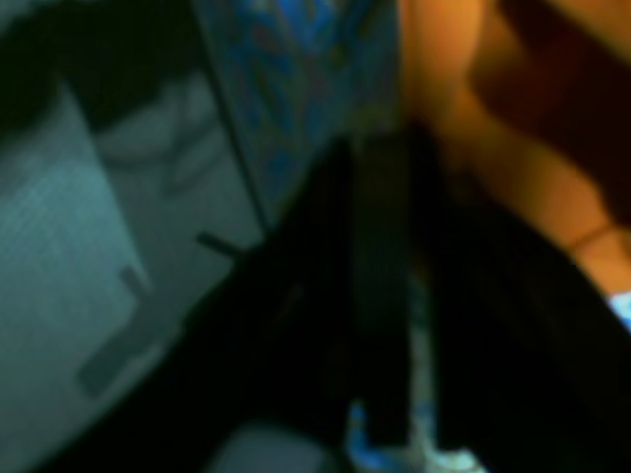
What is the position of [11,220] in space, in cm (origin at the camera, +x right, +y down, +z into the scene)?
(-33.1, -1.7, 86.2)

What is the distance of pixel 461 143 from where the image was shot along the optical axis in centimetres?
11.5

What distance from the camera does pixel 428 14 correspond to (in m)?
0.11

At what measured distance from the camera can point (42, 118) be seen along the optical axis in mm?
827

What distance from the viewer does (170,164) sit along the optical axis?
36.52 inches

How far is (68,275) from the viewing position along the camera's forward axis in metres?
0.93

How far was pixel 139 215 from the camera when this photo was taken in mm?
938

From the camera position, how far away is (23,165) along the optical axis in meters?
0.84

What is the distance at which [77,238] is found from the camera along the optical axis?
2.991 ft

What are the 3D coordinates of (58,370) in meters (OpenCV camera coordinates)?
(-0.319, 0.170, 0.982)

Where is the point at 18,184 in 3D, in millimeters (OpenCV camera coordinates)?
(-317, -57, 846)

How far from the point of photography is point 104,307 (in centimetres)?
97.5

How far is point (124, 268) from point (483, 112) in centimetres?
88.8

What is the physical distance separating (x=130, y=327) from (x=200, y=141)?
26.8 cm
